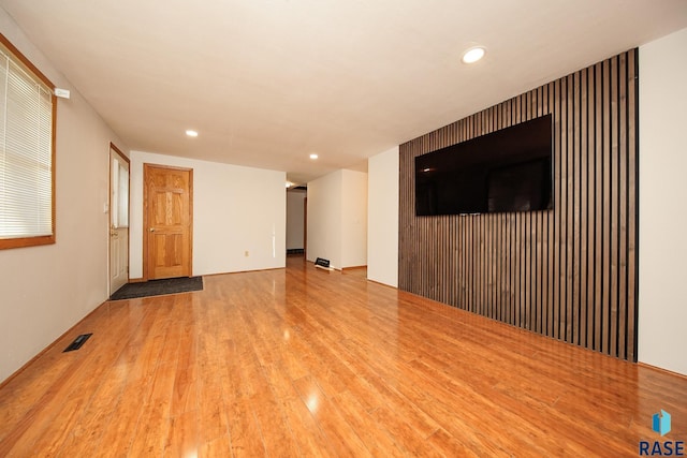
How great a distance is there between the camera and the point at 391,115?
3184 mm

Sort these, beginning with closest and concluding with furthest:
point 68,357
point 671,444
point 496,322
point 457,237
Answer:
1. point 671,444
2. point 68,357
3. point 496,322
4. point 457,237

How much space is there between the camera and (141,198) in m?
4.71

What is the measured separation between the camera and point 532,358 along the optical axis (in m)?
2.07

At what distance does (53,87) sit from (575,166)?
4.86m

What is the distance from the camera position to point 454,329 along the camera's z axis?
2.66 meters

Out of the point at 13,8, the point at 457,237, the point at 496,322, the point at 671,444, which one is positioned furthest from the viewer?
the point at 457,237

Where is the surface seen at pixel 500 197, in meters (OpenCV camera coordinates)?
(1.84, -0.36, 2.84)

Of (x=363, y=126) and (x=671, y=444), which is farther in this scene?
(x=363, y=126)

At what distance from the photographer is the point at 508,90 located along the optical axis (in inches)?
102

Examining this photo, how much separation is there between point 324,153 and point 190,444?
4464 millimetres

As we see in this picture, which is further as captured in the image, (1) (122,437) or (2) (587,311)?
(2) (587,311)

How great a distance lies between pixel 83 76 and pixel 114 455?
3172 mm

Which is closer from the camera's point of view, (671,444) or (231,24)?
(671,444)

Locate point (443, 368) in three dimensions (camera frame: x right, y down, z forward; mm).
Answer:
(798, 1109, 1925)

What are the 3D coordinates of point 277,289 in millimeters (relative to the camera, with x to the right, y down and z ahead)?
(-1180, 1074, 4328)

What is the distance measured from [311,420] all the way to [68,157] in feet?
10.9

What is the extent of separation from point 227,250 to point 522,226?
5.55 meters

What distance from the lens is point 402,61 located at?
2.12 meters

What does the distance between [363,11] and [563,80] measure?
7.05 ft

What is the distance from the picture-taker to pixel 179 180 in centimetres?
511

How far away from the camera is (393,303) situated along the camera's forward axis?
141 inches

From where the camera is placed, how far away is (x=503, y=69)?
7.32 feet
